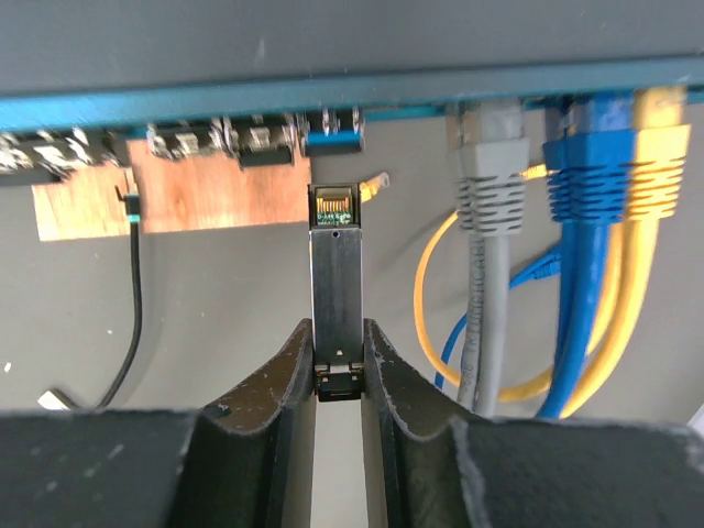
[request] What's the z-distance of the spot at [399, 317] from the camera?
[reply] 15.4 inches
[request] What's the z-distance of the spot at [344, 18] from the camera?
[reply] 3.0 inches
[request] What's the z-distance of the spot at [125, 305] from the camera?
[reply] 14.4 inches
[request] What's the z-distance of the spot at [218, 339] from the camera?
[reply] 14.9 inches
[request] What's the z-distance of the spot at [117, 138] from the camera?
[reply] 3.7 inches
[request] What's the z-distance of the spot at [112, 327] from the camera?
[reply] 14.5 inches
